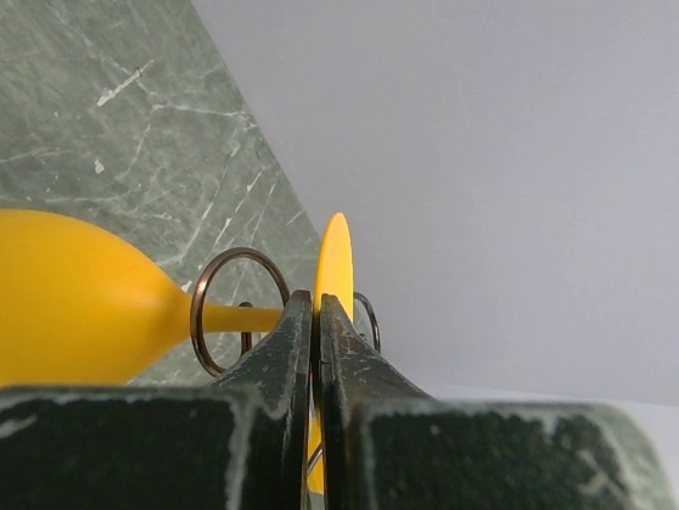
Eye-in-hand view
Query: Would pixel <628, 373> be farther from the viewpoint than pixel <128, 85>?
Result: Yes.
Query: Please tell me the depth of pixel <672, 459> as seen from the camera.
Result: ~83.8 centimeters.
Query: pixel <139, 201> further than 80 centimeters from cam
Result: No.
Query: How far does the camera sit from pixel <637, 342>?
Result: ~80.6 centimeters.
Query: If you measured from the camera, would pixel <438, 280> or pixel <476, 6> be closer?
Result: Pixel <476, 6>.
